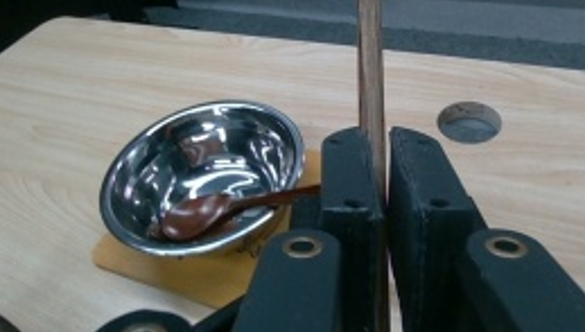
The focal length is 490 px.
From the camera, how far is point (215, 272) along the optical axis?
32.6 centimetres

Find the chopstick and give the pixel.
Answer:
(371, 37)

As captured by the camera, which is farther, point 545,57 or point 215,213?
point 545,57

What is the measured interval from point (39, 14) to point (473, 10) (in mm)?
1355

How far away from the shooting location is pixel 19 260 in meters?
0.37

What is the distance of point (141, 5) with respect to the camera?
163.3 centimetres

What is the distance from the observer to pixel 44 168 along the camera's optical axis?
1.451 ft

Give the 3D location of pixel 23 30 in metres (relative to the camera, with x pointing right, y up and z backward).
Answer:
(-0.791, 0.404, -1.497)

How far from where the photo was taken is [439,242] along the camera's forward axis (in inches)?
2.92

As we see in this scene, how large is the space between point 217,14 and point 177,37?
1.35 meters

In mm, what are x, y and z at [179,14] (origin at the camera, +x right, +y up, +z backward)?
(-428, 581, -1888)

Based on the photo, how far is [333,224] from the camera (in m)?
0.08

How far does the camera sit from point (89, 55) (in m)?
0.57

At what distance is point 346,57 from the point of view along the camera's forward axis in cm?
46.9

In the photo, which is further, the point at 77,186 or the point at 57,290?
the point at 77,186

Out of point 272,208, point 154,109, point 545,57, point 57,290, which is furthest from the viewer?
point 545,57

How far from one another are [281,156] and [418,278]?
0.886 feet

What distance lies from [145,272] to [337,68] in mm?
245
